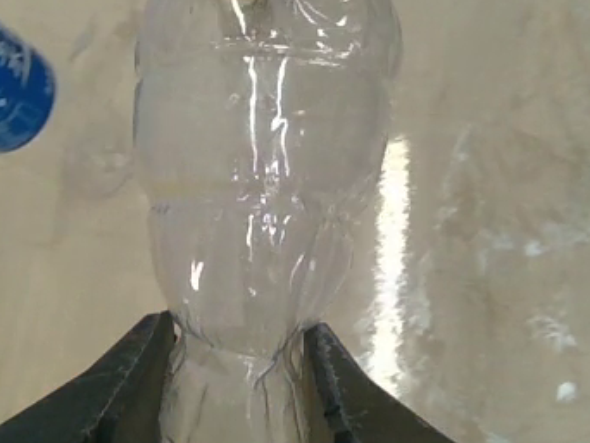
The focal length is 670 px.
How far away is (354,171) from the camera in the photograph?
137mm

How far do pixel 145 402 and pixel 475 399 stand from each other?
27.6cm

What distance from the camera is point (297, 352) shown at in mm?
132

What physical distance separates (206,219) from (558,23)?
351mm

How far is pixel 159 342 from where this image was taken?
0.429ft

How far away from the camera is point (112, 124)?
0.47m

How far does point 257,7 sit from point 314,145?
31mm

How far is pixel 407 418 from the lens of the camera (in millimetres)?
92

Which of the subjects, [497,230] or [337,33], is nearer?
[337,33]

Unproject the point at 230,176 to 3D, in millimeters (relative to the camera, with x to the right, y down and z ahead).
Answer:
(-12, -9, 128)

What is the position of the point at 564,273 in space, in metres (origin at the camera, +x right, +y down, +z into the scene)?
(0.145, 0.028, 0.364)

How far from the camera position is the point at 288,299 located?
13.0cm

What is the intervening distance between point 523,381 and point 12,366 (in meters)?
0.32

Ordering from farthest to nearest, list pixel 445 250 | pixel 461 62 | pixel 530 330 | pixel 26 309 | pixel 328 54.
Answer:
1. pixel 26 309
2. pixel 461 62
3. pixel 445 250
4. pixel 530 330
5. pixel 328 54

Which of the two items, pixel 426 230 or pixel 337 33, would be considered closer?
pixel 337 33

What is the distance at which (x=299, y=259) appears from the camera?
0.13 meters

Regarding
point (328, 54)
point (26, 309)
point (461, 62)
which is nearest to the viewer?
point (328, 54)

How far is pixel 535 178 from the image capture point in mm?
384

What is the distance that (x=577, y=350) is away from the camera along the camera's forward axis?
351mm

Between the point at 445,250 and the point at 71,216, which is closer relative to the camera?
the point at 445,250

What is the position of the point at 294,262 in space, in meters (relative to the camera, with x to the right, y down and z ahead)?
(0.000, 0.008, 0.130)

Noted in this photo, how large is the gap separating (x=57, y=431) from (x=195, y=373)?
4.4 centimetres

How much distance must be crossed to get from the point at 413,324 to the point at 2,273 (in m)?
0.28
